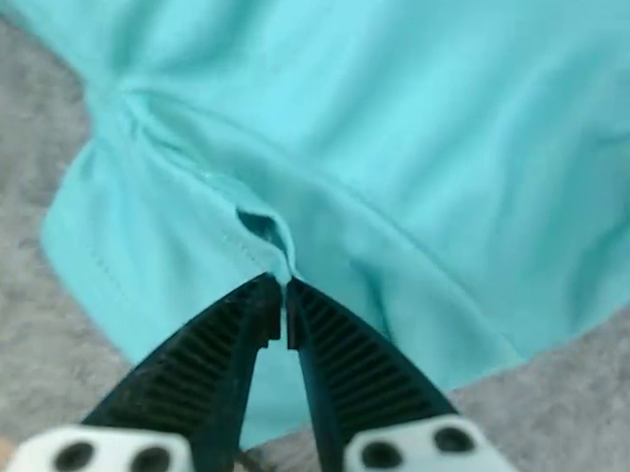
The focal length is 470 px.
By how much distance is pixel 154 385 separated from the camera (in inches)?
3.46

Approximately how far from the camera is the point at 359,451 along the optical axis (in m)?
0.075

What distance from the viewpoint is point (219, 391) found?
8.8 cm

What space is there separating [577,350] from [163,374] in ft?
0.454

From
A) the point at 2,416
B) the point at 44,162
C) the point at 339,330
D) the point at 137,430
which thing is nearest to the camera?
the point at 137,430

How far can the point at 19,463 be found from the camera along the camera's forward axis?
70 millimetres

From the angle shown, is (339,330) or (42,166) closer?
(339,330)

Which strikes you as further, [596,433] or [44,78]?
[596,433]

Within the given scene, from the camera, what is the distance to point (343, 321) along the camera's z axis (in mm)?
107

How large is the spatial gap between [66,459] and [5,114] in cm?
9.3

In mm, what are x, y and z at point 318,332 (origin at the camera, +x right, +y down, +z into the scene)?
(1, 21, 104)

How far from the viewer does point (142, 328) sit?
0.139 metres

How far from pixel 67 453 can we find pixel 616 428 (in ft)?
0.602

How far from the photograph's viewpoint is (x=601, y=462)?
0.179 meters

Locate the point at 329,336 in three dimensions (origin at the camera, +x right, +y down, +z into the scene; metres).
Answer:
(0.003, 0.022, 0.103)

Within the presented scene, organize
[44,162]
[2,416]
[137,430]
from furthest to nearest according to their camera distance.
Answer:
1. [2,416]
2. [44,162]
3. [137,430]

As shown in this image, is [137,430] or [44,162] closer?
[137,430]

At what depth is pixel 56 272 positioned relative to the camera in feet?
0.449

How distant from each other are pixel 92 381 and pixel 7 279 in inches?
1.64

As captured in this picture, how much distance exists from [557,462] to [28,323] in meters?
0.191

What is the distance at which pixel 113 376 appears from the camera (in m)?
0.152

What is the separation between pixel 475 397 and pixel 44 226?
14.9 centimetres

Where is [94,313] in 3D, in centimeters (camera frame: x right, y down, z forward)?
(-6.5, 2.3, 13.9)
